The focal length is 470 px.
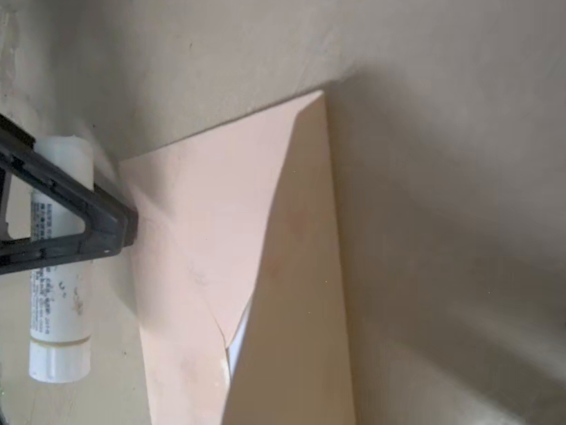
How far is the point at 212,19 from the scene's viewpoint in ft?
0.516

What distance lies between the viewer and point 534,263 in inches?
4.17

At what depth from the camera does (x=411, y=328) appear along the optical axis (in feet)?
0.402

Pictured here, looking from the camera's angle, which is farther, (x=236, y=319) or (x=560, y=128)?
(x=236, y=319)

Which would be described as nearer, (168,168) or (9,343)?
(168,168)

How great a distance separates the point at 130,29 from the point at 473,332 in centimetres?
15.8

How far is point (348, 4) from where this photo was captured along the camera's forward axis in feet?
0.415

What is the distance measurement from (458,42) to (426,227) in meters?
0.037

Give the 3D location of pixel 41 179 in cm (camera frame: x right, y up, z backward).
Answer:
(-8.8, 1.2, -15.9)

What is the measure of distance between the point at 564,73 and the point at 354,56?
0.143 ft

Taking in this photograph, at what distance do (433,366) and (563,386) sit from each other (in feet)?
0.082

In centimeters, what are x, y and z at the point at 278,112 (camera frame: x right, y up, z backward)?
(-0.3, 2.6, -14.3)

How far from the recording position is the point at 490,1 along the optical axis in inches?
4.23

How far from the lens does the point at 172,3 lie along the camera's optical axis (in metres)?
0.168

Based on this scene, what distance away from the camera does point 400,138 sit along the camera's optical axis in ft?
0.397

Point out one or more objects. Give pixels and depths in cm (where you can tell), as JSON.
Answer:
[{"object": "letter", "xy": [237, 346]}, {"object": "white glue stick", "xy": [58, 288], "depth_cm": 16.8}]

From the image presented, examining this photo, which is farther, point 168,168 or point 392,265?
point 168,168

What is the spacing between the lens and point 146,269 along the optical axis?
196mm
